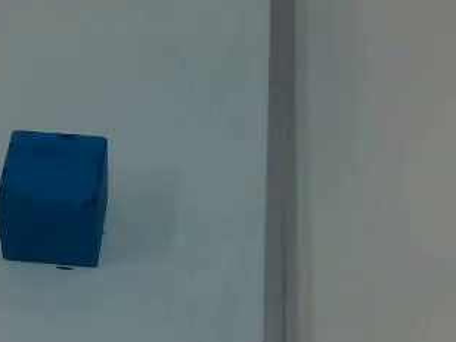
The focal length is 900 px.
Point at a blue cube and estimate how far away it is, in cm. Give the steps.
Location: (53, 185)
Endpoints: (46, 263), (56, 134)
Apparent size = sqrt((56 - 46)^2 + (263 - 134)^2) = 129 px
True size ≈ 6.6 cm
Depth = focal length * true size / apparent size = 900 * 6.6 / 129 = 46.0 cm
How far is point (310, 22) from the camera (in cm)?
60.4
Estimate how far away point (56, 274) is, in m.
0.46
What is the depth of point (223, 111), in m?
0.54
